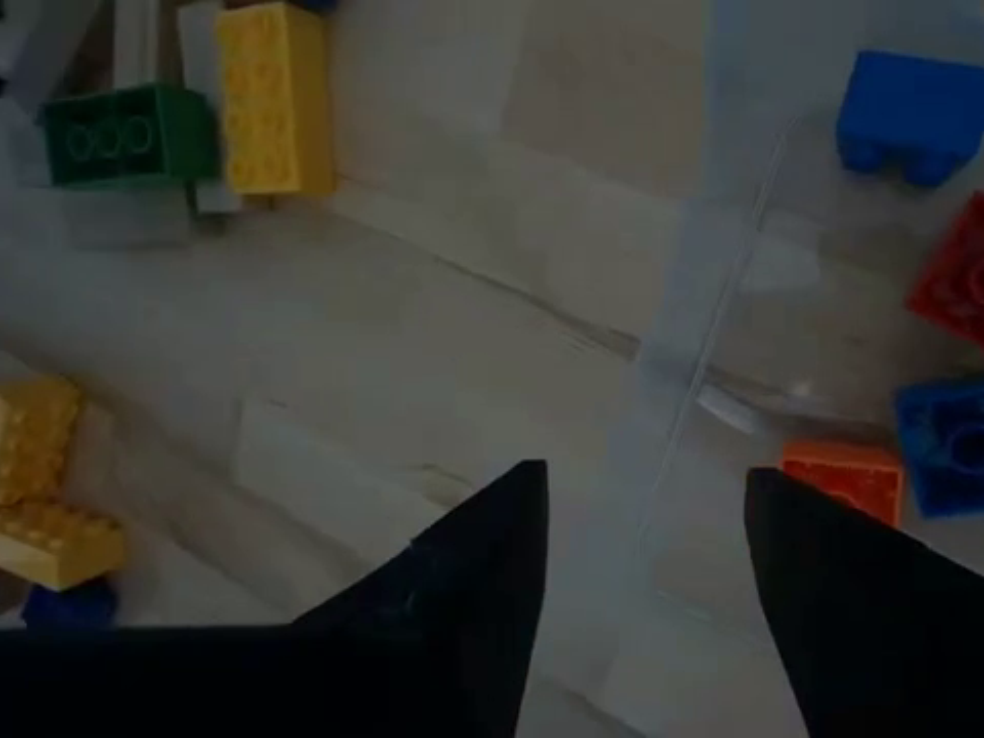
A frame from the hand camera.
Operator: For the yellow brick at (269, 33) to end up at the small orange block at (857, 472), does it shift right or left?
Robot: right
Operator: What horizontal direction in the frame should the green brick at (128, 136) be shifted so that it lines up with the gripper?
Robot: right
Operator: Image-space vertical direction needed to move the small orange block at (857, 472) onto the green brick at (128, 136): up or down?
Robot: up
